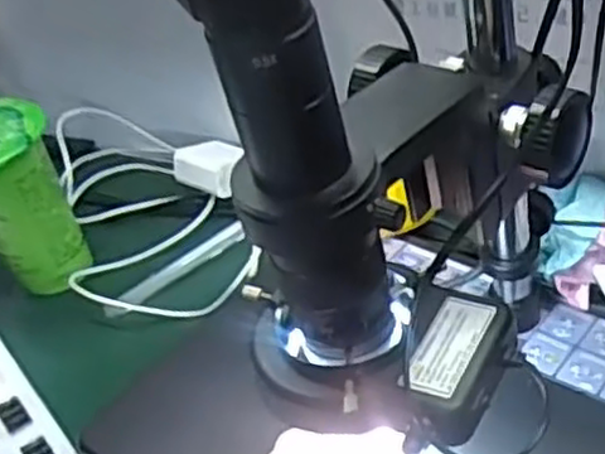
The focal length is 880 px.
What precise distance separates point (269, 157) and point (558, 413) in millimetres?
250

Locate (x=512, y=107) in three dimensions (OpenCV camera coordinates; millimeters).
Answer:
(101, -57, 420)

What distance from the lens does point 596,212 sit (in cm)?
57.4

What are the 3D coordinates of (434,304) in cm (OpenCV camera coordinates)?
(6.1, 3.6, 40.2)

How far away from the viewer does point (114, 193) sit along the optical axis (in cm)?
80.8

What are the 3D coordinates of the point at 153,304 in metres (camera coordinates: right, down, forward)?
(-0.107, 0.060, 0.684)

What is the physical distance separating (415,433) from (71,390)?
0.342 m

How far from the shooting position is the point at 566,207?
1.936 ft

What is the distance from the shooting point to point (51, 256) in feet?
2.273

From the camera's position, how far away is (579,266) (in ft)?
1.806

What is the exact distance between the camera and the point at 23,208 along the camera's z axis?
2.165 feet

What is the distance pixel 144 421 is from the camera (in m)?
0.576

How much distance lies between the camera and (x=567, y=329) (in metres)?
0.532

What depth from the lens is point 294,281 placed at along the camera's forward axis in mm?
378
